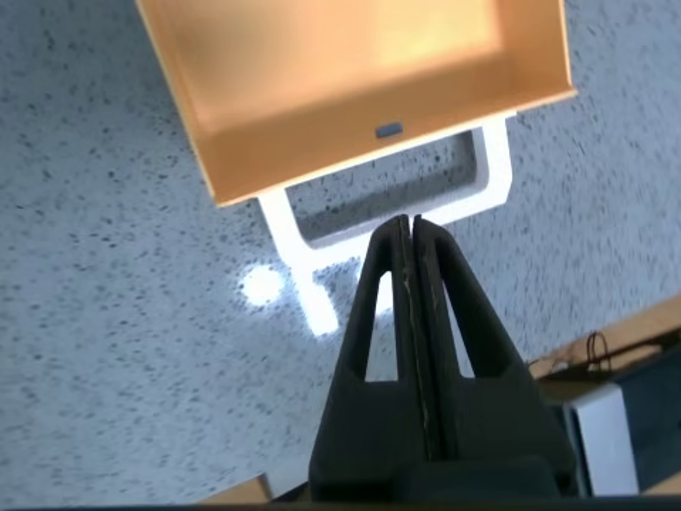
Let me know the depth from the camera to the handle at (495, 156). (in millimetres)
263
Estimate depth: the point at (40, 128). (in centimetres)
24.3
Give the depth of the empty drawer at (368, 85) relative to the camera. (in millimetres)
270
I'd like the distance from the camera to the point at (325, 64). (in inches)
10.3
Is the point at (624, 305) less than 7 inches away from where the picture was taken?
no
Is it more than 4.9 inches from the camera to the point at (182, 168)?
yes
